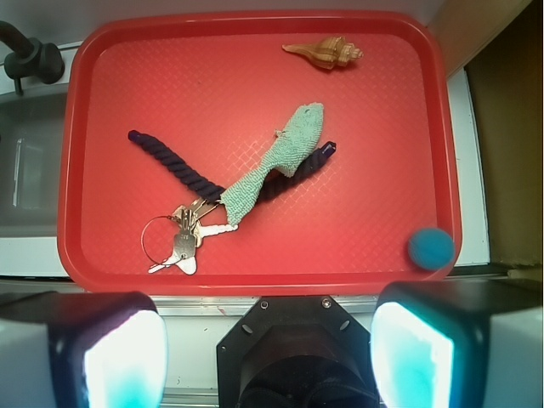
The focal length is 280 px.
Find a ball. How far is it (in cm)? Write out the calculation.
Location: (431, 248)
Edges: (408, 249), (455, 249)
Apparent span = 455 - 408 = 47 px
True span ≈ 4.2 cm
Depth = focal length · true span / apparent span = 280 · 4.2 / 47 = 25.0 cm
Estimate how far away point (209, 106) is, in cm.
30.3
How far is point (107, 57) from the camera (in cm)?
31.1
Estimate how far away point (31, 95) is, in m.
0.32
